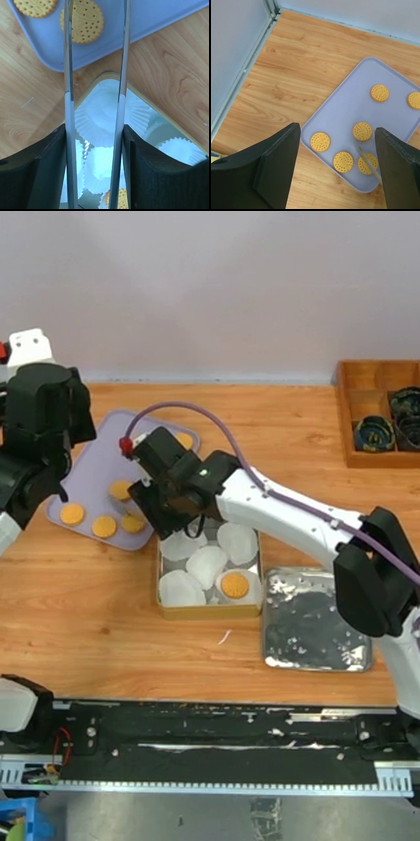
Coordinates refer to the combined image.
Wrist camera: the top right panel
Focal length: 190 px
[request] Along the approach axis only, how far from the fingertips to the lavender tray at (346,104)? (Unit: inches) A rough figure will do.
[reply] 9 in
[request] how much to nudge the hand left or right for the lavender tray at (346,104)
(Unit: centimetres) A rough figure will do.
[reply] Right 2 cm
